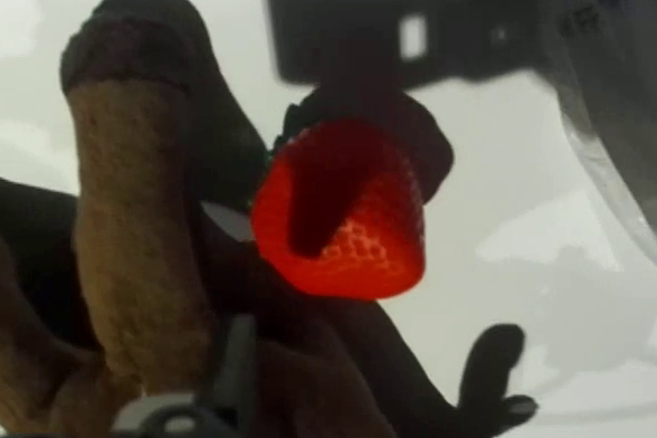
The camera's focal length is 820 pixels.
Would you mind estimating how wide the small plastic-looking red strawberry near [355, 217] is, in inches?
1.6 inches or so.
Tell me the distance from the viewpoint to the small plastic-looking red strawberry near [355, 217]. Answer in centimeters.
Approximately 19.0 centimeters.
